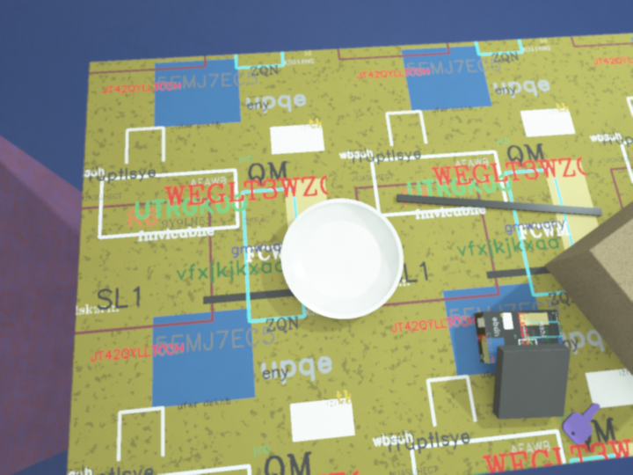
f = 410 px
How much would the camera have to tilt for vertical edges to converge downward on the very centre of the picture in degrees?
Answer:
15
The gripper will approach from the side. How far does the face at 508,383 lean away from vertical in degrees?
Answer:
65
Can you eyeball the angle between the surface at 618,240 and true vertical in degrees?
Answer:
90
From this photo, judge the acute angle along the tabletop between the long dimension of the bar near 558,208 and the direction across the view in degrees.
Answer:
3
